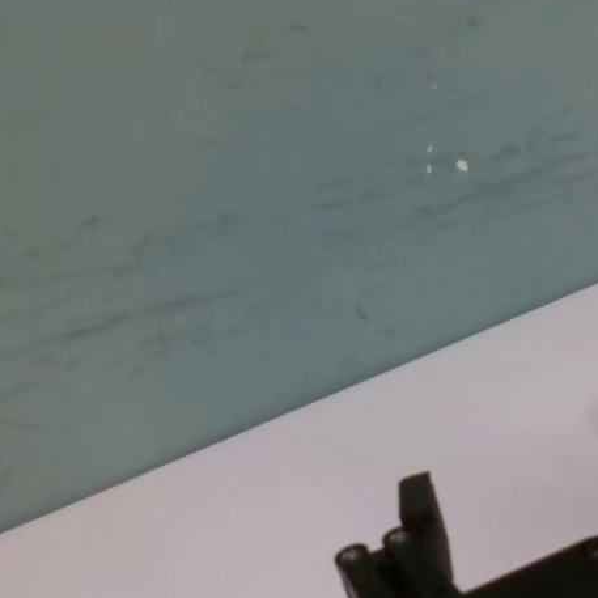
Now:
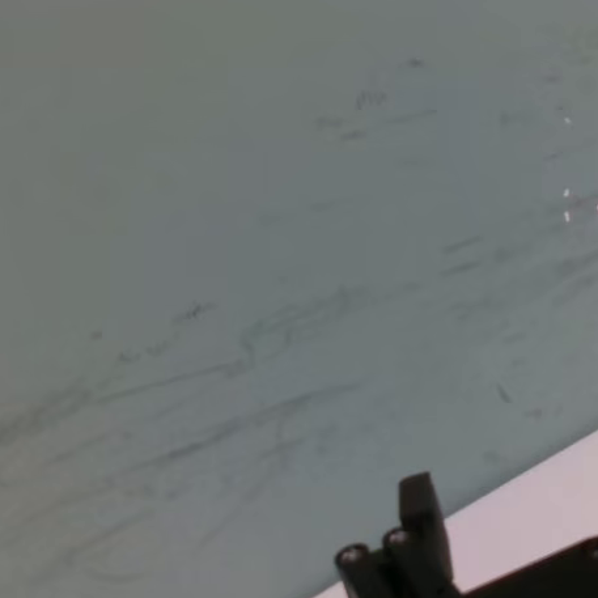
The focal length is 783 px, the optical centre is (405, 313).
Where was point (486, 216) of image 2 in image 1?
[354, 163]
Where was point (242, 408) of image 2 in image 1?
[130, 303]
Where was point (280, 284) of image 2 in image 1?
[168, 204]
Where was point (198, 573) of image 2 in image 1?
[87, 429]
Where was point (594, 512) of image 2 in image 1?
[405, 408]
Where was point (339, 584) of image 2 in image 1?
[204, 449]
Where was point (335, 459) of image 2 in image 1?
[208, 352]
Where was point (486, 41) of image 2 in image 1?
[364, 13]
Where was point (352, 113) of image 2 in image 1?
[240, 66]
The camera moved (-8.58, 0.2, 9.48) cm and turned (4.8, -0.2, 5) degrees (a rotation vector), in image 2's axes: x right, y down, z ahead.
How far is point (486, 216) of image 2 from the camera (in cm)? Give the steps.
Same point in image 1: (354, 163)
Lens distortion: small
With the camera's turn undone = (354, 163) rotated by (-4.8, 0.2, -5) degrees = (347, 235)
Parallax in x = 347 − 486 = -139 px
Pixels from centre = 347 − 405 = -58 px
Depth = (focal length × move right − pixels from centre × move ahead) / parallax = (783 × (-8.58) − (-58) × 9.48) / (-139) = (-6718.14 − (-549.84)) / (-139) = -6168.3 / (-139) = 44.4 cm
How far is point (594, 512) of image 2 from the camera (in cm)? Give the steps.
Same point in image 1: (405, 408)
Lens distortion: small
With the camera's turn undone = (405, 408) rotated by (-4.8, 0.2, -5) degrees = (419, 475)
Parallax in x = 419 − 594 = -175 px
Pixels from centre = 419 − 405 = 14 px
Depth = (focal length × move right − pixels from centre × move ahead) / parallax = (783 × (-8.58) − 14 × 9.48) / (-175) = (-6718.14 − 132.72) / (-175) = -6850.86 / (-175) = 39.1 cm
